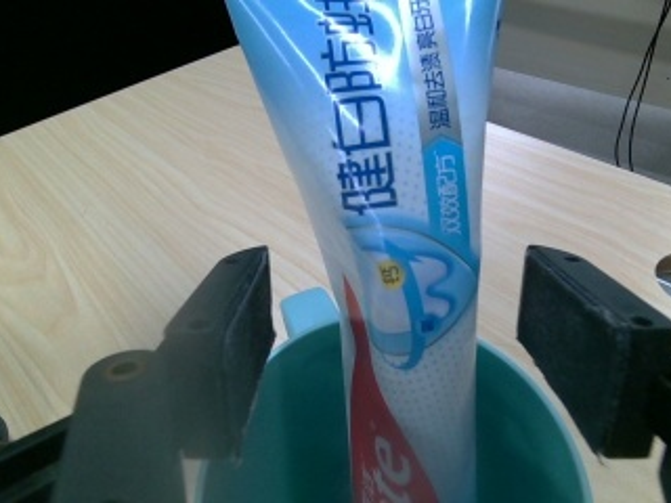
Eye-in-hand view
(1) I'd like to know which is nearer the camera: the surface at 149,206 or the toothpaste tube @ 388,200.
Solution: The toothpaste tube @ 388,200.
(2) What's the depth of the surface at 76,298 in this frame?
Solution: 293mm.
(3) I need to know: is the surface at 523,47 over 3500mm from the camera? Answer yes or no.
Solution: No.
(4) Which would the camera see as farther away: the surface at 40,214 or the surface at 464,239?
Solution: The surface at 40,214.
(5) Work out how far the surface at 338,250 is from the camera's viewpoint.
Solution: 93mm.
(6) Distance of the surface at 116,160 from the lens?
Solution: 415mm.
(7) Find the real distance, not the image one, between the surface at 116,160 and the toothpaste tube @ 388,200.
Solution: 396mm.
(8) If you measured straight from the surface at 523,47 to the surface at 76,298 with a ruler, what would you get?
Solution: 1557mm.
